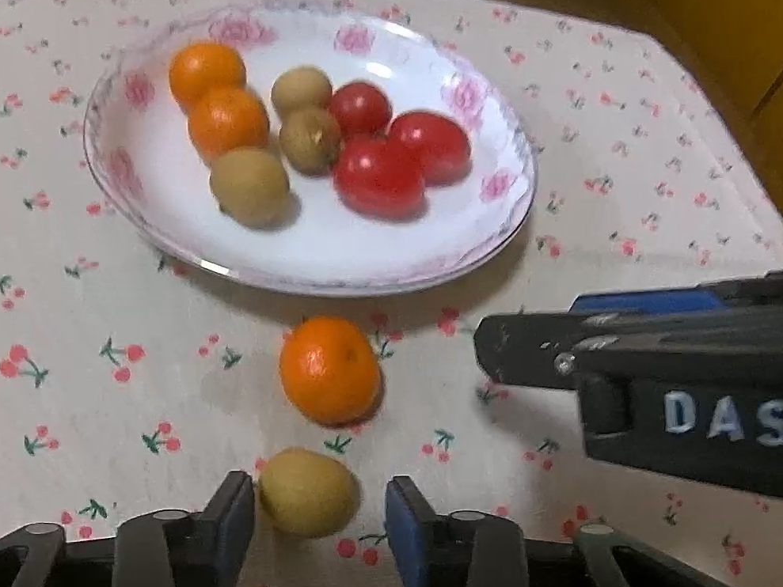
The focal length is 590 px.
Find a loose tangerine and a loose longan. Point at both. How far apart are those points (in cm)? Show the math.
Loose tangerine: pixel (329, 369), depth ≈ 18.2 cm
Loose longan: pixel (308, 492), depth ≈ 16.4 cm
Offset in the image plane ≈ 3.5 cm
Depth offset = 18.2 - 16.4 = 1.8 cm
Distance = √(offset in the image plane² + depth offset²) = √(3.5² + 1.8²) = 3.9 cm
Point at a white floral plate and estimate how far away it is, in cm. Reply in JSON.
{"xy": [494, 247], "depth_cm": 20.0}
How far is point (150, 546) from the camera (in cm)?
9.3
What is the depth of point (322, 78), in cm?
24.3
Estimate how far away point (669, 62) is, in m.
0.366
